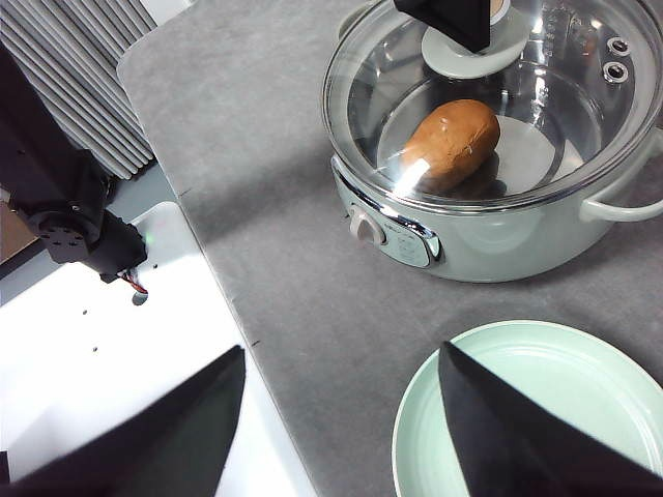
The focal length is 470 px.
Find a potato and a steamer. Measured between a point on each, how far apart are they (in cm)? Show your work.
Potato: pixel (451, 143), depth ≈ 37.1 cm
Steamer: pixel (487, 207), depth ≈ 30.1 cm
Difference across the image ≈ 5.7 cm
Depth difference = 37.1 − 30.1 = 7.0 cm
Straight-line distance = √(difference across the image² + depth difference²) = √(5.7² + 7.0²) = 9.0 cm
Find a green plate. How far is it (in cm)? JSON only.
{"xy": [572, 385], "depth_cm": 35.8}
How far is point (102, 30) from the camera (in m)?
1.349
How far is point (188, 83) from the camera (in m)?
0.659
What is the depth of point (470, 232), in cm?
32.2
